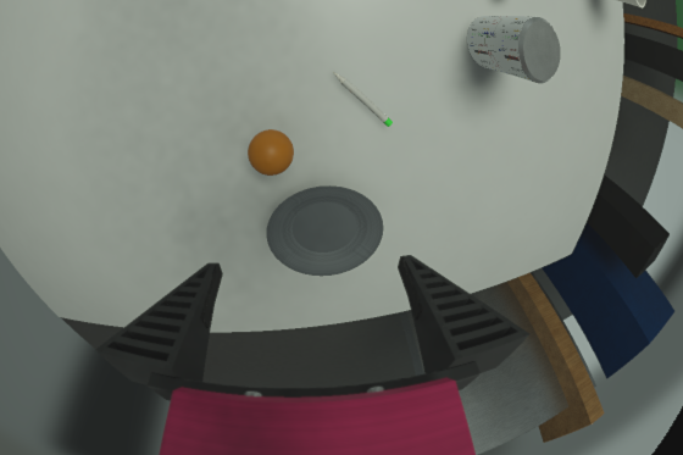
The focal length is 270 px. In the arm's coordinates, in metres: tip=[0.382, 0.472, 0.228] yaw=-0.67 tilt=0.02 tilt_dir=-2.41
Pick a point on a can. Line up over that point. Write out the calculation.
Can: at (515, 45)
Going straight down, the gripper lands at: (304, 118)
Error right in the picture: about 0.214 m
Error up in the picture: about 0.117 m
Picture right, in the arm's axes = (cos(yaw), sin(yaw)) = (cos(-0.67), sin(-0.67)) = (0.784, -0.621)
Picture up, in the arm's axes = (-sin(yaw), cos(yaw)) = (0.621, 0.784)
Move = error right * picture right + error up * picture up = 0.214 * (0.784, -0.621) + 0.117 * (0.621, 0.784) = (0.240, -0.041) m
Target = tip + move = (0.382, 0.472) + (0.240, -0.041) = (0.622, 0.431) m
Length of the move = sqrt(0.240^2 + (-0.041)^2) = 0.243 m
Already lined up (within 0.02 m)? 0.243 >= 0.02, so no
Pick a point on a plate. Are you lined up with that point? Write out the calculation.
Plate: at (325, 231)
Going straight down, the gripper lands at: (304, 118)
Error right in the picture: about 0.025 m
Error up in the picture: about -0.180 m
Picture right, in the arm's axes = (cos(yaw), sin(yaw)) = (cos(-0.67), sin(-0.67)) = (0.784, -0.621)
Picture up, in the arm's axes = (-sin(yaw), cos(yaw)) = (0.621, 0.784)
Move = error right * picture right + error up * picture up = 0.025 * (0.784, -0.621) + (-0.180) * (0.621, 0.784) = (-0.092, -0.157) m
Target = tip + move = (0.382, 0.472) + (-0.092, -0.157) = (0.290, 0.315) m
Length of the move = sqrt((-0.092)^2 + (-0.157)^2) = 0.182 m
Lined up (within 0.02 m)? 0.182 >= 0.02, so no
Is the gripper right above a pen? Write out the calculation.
Pen: at (365, 100)
Going straight down, the gripper lands at: (304, 118)
Error right in the picture: about 0.074 m
Error up in the picture: about 0.024 m
Picture right, in the arm's axes = (cos(yaw), sin(yaw)) = (cos(-0.67), sin(-0.67)) = (0.784, -0.621)
Picture up, in the arm's axes = (-sin(yaw), cos(yaw)) = (0.621, 0.784)
Move = error right * picture right + error up * picture up = 0.074 * (0.784, -0.621) + 0.024 * (0.621, 0.784) = (0.073, -0.027) m
Target = tip + move = (0.382, 0.472) + (0.073, -0.027) = (0.455, 0.445) m
Length of the move = sqrt(0.073^2 + (-0.027)^2) = 0.078 m
Lined up (within 0.02 m)? 0.078 >= 0.02, so no
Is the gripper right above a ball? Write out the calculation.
Ball: at (271, 151)
Going straight down, the gripper lands at: (304, 118)
Error right in the picture: about -0.039 m
Error up in the picture: about -0.022 m
Picture right, in the arm's axes = (cos(yaw), sin(yaw)) = (cos(-0.67), sin(-0.67)) = (0.784, -0.621)
Picture up, in the arm's axes = (-sin(yaw), cos(yaw)) = (0.621, 0.784)
Move = error right * picture right + error up * picture up = -0.039 * (0.784, -0.621) + (-0.022) * (0.621, 0.784) = (-0.044, 0.007) m
Target = tip + move = (0.382, 0.472) + (-0.044, 0.007) = (0.338, 0.479) m
Length of the move = sqrt((-0.044)^2 + 0.007^2) = 0.045 m
Lined up (within 0.02 m)? 0.045 >= 0.02, so no
